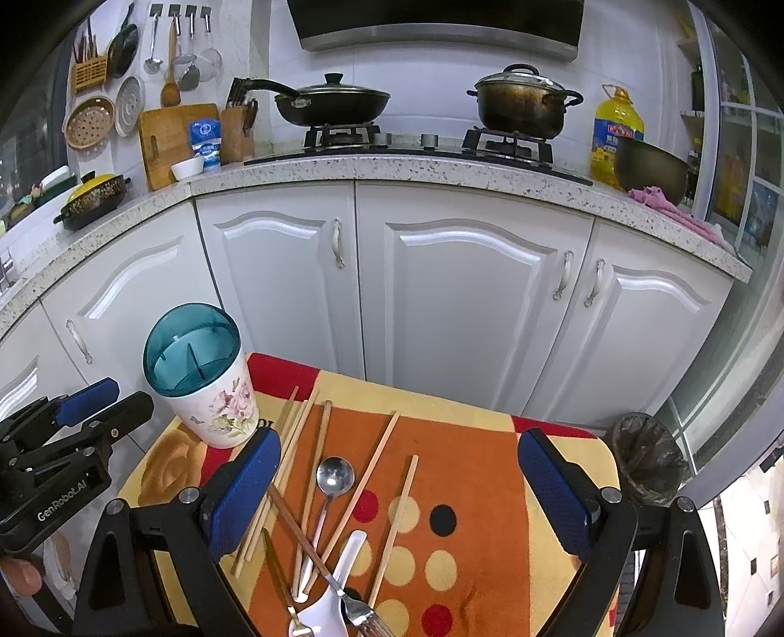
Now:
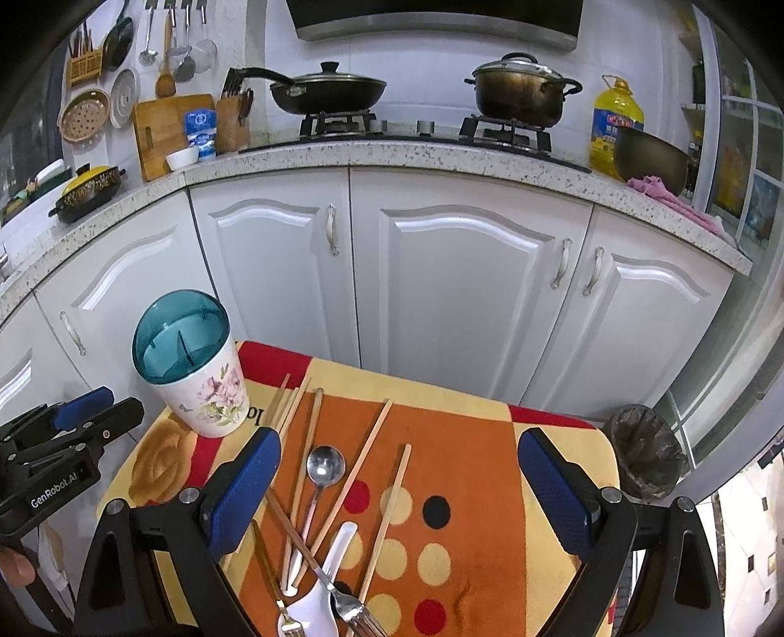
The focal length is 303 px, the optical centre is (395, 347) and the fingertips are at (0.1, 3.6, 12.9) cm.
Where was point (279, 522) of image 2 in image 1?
[290, 530]
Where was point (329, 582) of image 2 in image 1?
[339, 589]
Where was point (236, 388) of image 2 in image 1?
[246, 400]
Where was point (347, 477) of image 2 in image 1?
[356, 488]
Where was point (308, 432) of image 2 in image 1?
[317, 444]
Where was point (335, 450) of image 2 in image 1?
[344, 461]
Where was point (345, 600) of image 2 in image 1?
[355, 606]
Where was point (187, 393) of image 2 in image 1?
[199, 406]
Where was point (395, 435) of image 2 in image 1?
[402, 447]
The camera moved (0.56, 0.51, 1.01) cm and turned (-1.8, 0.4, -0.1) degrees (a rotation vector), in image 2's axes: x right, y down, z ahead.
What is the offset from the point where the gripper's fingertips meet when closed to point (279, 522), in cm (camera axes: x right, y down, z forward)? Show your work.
Match in image 1: (290, 530)
Lens distortion: too large to triangulate
Depth by eye: about 24.0 cm
Right of the camera: about -11.1 cm
Down from the camera: about 16.8 cm
From the fingertips = (right, down, depth) - fingertips = (-11.1, 16.8, 24.0) - (0.1, 3.6, 12.9) = (-11.2, 13.2, 11.1) cm
If I closed now, would that point be between the fingertips? no
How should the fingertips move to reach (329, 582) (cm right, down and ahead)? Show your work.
Match in image 1: (339, 589)
Lens distortion: too large to triangulate
Depth by eye: about 19.5 cm
Right of the camera: about -5.6 cm
Down from the camera: about 20.0 cm
From the fingertips = (right, down, depth) - fingertips = (-5.6, 20.0, 19.5) - (0.1, 3.6, 12.9) = (-5.7, 16.4, 6.6) cm
If I closed now, would that point be between the fingertips? no
